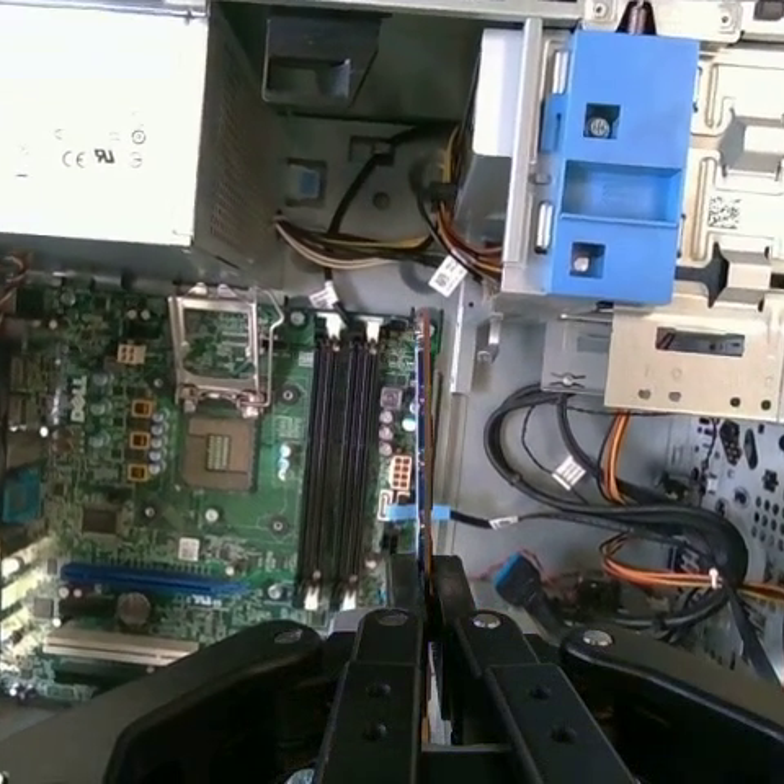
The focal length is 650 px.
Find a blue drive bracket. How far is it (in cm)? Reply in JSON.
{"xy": [616, 129], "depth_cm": 20.1}
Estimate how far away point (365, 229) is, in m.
0.365
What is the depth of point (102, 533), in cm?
37.4
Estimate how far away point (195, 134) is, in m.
0.216
